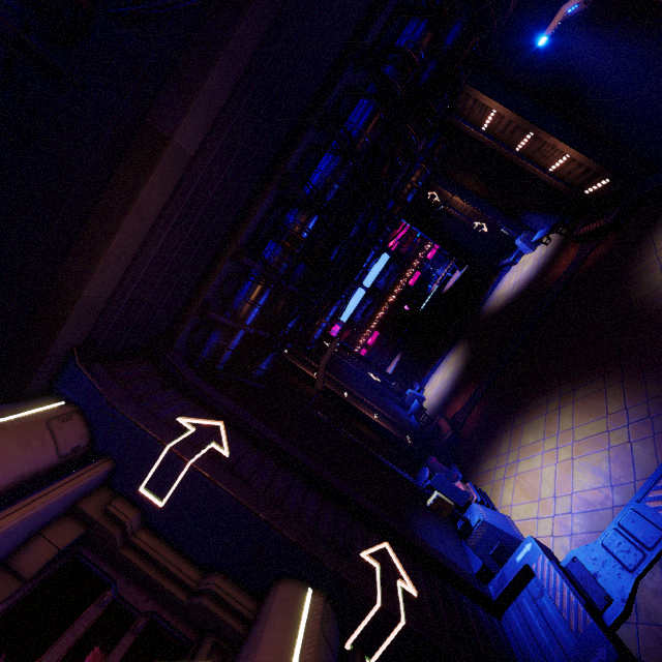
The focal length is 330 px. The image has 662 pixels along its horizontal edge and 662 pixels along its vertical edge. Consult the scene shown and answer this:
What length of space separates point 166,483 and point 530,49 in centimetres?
1566

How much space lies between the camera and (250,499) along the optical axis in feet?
16.7

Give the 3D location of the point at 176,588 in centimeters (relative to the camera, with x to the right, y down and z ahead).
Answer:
(-216, 359, 463)

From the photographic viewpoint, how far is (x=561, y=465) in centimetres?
788

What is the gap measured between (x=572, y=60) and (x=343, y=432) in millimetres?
13232

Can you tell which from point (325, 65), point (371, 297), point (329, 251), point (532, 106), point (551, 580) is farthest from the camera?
point (371, 297)

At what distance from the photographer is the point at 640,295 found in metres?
9.03

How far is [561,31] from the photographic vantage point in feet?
32.0

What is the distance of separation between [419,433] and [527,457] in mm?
8478

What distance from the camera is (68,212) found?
4766 millimetres

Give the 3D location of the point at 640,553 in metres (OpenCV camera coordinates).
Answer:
(4.94, 3.55, 5.27)

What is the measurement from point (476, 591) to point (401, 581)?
2.07 metres

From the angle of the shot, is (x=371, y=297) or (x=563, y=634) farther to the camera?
(x=371, y=297)

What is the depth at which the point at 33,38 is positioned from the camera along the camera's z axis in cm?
488

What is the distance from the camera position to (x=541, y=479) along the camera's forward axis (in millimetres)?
8164

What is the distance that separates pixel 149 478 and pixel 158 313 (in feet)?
10.4

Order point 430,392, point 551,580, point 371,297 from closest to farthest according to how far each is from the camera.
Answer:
1. point 551,580
2. point 430,392
3. point 371,297

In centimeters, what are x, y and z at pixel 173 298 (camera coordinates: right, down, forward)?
(-326, -67, 685)

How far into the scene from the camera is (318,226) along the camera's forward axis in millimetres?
8641

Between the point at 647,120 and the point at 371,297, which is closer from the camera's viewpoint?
the point at 647,120

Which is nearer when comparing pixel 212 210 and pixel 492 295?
pixel 212 210

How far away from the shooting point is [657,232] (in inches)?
397

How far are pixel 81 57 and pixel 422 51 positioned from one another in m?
7.14
